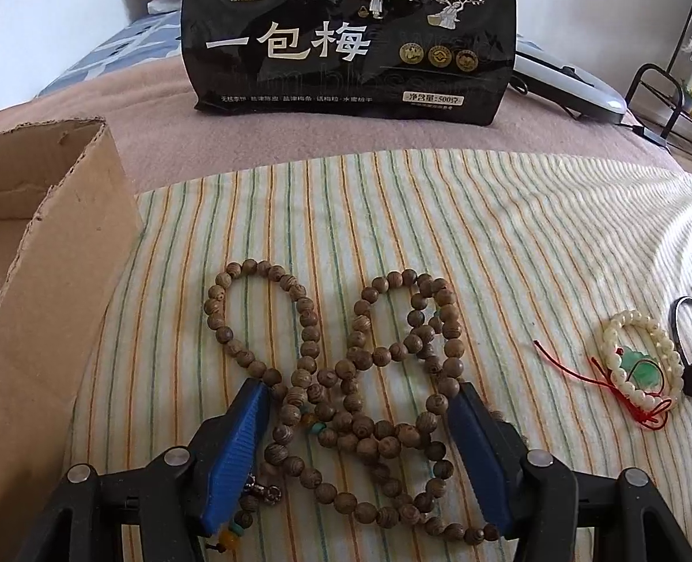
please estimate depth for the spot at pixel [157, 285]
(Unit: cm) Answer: I'd estimate 13.8 cm.
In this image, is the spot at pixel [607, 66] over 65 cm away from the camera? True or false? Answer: true
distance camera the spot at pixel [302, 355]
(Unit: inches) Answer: 4.8 in, roughly.
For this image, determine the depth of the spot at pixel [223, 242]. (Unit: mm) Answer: I'd estimate 154 mm.
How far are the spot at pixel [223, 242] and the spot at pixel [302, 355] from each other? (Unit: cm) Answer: ~6.7 cm
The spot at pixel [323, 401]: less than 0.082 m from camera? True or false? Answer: false
